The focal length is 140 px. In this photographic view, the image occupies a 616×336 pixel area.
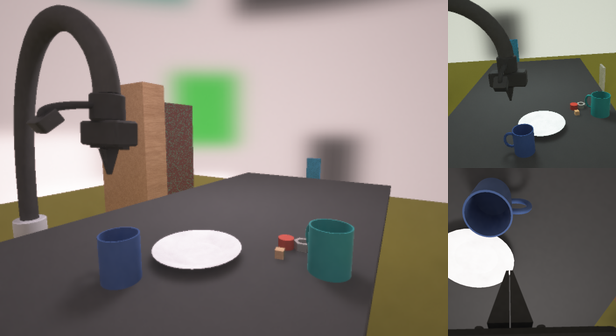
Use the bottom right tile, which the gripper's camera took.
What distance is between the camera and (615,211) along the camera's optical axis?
0.351 meters

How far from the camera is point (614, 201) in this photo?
335 millimetres

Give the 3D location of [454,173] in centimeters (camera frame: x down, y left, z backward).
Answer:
(-15.2, 14.9, -24.0)

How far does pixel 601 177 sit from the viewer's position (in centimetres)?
29.8

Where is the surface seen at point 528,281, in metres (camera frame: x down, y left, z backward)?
(0.100, 0.017, -0.467)

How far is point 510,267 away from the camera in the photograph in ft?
1.272

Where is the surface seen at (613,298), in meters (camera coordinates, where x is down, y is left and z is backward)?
(0.182, -0.311, -0.597)

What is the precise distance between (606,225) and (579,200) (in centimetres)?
10.5

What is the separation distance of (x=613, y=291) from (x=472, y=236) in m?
0.538

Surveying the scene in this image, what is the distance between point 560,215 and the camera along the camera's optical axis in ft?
1.094

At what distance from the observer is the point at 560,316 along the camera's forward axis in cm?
64.5

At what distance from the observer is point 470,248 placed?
1.136 feet

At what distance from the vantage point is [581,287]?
52.6 centimetres

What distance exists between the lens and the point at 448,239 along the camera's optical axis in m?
0.306
